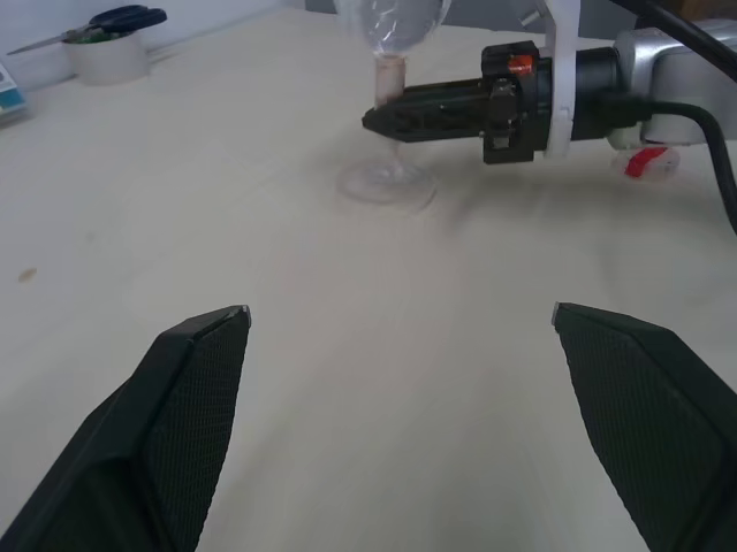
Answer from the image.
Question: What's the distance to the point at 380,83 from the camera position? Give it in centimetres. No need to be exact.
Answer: 28cm.

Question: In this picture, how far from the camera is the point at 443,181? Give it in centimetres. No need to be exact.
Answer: 35cm.

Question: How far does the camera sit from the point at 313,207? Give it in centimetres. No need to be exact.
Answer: 34cm.

